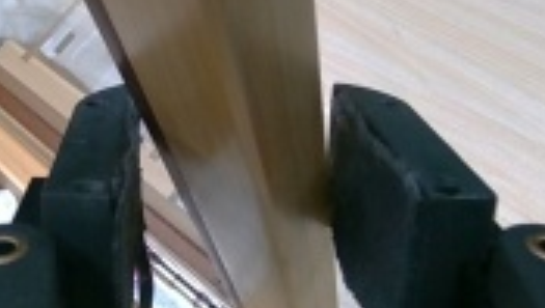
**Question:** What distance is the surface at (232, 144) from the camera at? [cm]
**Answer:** About 8.4 centimeters

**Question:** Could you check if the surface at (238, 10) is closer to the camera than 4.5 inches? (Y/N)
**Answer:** Y

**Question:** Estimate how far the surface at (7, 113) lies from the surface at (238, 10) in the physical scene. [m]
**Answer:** About 0.183 meters

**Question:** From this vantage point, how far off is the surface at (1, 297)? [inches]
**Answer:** About 2.4 inches

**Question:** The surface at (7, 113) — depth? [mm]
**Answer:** About 226 millimeters

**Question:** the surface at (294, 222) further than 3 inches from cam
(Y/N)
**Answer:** Y

